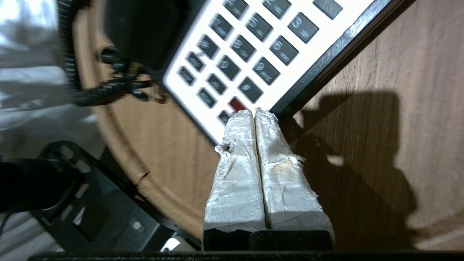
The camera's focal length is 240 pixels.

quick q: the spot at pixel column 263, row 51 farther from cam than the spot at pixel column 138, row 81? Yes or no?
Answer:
No
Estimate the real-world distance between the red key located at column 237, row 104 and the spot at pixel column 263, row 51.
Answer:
36mm
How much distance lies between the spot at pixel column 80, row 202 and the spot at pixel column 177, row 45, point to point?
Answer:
404mm
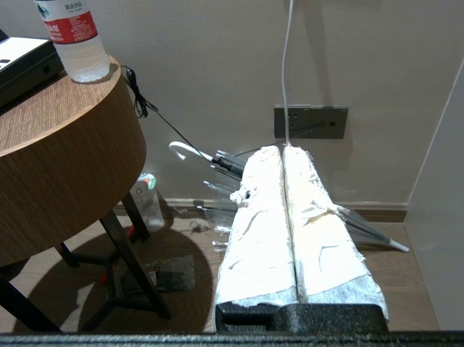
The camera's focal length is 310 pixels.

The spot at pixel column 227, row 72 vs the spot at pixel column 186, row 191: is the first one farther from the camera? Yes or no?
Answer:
No
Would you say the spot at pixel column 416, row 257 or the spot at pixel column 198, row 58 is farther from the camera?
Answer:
The spot at pixel column 416, row 257
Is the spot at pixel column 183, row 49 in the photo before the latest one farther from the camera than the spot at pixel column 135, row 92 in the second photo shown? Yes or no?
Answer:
No
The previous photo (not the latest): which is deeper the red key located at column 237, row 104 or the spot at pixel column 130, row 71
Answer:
The spot at pixel column 130, row 71
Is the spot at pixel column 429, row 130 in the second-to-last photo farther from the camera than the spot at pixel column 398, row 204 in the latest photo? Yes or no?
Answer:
No
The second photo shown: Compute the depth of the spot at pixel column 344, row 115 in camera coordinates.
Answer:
722mm
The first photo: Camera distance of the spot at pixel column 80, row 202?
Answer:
429mm
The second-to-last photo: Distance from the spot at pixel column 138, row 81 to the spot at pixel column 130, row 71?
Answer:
9mm
